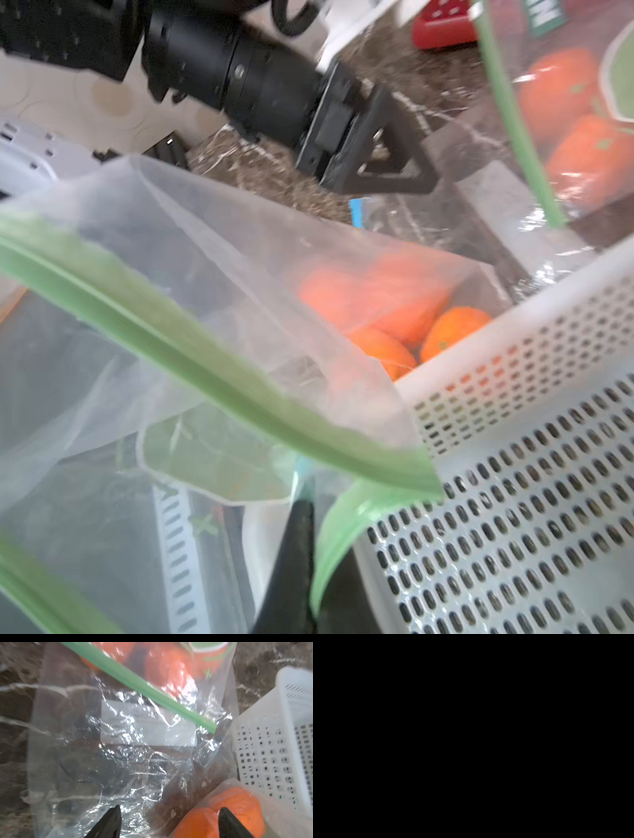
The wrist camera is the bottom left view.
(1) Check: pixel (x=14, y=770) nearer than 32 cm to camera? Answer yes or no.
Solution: Yes
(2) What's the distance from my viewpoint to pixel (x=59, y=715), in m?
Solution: The depth is 0.160 m.
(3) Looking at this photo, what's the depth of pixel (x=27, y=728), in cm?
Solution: That's 14.9 cm.
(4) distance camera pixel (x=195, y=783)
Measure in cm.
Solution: 20.9 cm, roughly.
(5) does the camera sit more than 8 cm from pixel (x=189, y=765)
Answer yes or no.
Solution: Yes
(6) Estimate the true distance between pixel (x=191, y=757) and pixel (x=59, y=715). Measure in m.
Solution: It comes to 0.172 m.
